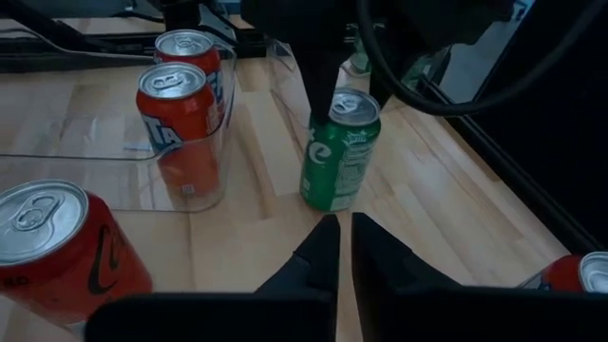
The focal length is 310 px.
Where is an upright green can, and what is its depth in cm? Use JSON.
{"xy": [339, 150], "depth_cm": 26.9}
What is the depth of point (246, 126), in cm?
42.5
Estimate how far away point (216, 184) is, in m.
0.34
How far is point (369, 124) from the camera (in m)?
0.26
